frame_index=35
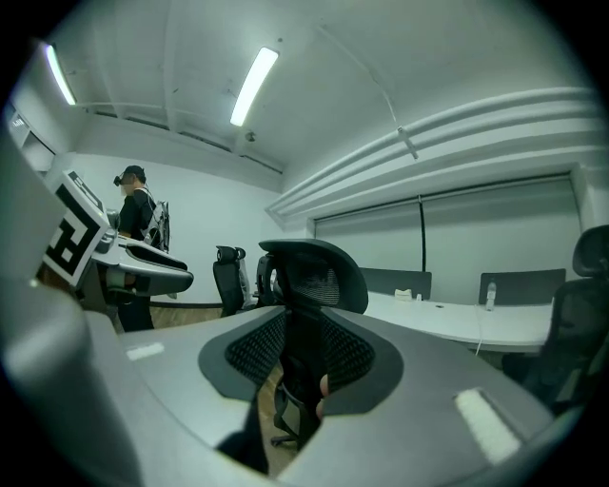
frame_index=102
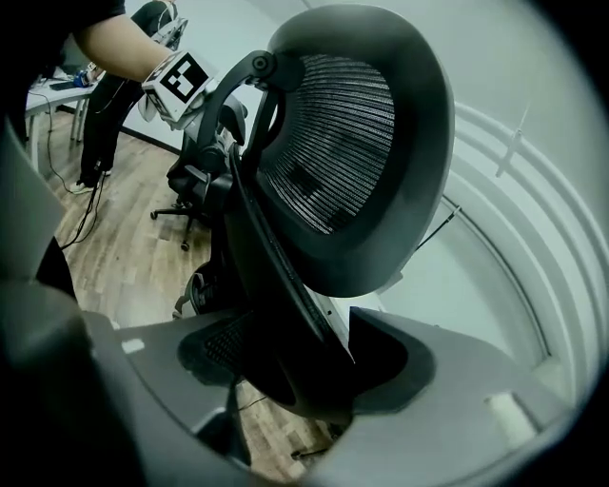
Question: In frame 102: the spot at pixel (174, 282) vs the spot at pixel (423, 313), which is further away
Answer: spot at pixel (423, 313)

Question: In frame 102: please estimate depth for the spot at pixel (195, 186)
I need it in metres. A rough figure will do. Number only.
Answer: 0.8

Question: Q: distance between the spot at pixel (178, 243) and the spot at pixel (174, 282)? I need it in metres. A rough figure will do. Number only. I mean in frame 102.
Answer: 0.3

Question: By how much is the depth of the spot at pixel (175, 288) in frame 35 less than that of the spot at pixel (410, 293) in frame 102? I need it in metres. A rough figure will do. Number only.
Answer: 0.9

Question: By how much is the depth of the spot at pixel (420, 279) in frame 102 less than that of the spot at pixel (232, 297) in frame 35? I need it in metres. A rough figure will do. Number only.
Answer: 0.2

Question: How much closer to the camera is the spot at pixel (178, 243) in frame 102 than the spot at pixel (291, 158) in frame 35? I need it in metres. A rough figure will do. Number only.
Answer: 1.9

